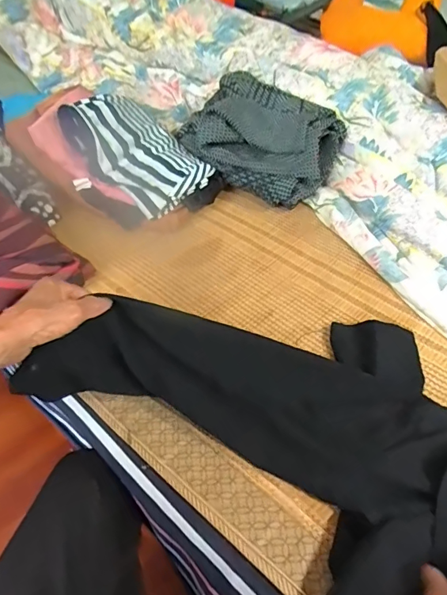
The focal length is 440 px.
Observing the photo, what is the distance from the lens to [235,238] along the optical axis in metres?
0.71

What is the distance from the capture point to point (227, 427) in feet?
1.54

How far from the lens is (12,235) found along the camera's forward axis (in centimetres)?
60.4

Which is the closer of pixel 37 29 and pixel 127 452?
pixel 127 452

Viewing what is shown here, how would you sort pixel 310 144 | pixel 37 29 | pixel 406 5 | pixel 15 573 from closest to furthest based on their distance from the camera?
pixel 15 573 < pixel 310 144 < pixel 37 29 < pixel 406 5

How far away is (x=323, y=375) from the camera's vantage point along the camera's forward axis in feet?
1.56

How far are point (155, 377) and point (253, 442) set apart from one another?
129 mm

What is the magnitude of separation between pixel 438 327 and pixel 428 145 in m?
0.36

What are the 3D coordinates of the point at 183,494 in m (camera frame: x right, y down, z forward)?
(-0.039, 0.190, 0.426)

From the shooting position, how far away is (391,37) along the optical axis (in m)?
1.11

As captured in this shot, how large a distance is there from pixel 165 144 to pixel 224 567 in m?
0.62

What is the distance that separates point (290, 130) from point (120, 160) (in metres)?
0.29

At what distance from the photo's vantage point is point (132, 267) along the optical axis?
651mm

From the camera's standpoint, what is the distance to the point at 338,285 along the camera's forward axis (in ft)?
2.10

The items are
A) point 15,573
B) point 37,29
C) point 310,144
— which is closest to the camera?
point 15,573

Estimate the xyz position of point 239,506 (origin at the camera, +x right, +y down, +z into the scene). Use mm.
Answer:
(15, 195, 413)

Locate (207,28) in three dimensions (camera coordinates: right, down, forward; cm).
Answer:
(-3.5, -57.5, 94.5)

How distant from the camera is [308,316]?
595 millimetres

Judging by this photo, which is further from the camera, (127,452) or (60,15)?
(60,15)

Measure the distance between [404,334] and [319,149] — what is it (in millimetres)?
348

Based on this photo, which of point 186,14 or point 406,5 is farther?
point 406,5

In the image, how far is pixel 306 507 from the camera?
1.358 feet

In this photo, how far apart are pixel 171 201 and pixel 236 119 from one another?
7.25 inches
